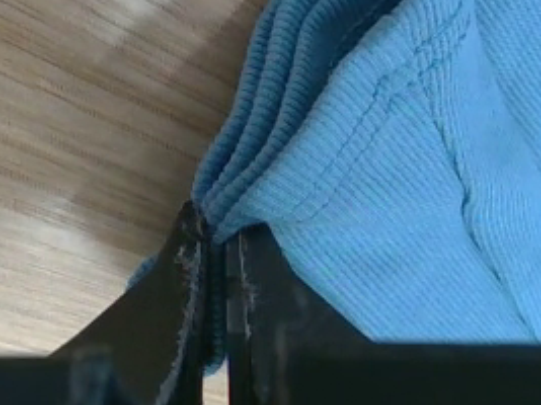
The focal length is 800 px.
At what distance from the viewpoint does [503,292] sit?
0.209 metres

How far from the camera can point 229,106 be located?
0.155 m

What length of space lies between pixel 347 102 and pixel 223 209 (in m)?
0.032

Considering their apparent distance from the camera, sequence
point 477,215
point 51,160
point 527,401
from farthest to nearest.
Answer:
point 477,215, point 51,160, point 527,401

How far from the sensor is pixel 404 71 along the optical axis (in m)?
0.155

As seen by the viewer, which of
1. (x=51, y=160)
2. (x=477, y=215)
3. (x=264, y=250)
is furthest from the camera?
(x=477, y=215)

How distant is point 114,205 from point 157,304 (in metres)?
0.062

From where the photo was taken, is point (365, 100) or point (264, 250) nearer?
point (264, 250)

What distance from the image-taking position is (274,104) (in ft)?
0.490

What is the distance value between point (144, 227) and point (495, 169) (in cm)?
8.2

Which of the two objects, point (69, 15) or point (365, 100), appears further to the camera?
point (365, 100)

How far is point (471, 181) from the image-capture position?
0.182m

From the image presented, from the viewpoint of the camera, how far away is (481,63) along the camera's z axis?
171 mm

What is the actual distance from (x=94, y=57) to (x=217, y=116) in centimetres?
2.8

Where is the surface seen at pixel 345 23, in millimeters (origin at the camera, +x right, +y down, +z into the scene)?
(14, -34, 149)

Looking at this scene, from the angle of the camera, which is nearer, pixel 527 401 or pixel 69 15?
pixel 527 401

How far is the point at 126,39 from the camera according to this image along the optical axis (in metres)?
0.138

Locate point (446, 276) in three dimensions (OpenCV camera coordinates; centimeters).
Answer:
(4.2, 1.7, 19.5)

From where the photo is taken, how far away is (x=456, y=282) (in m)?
0.198

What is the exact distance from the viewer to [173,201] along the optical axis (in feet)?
0.526

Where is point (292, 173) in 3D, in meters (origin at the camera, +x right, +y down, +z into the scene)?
(0.004, -0.006, 0.149)
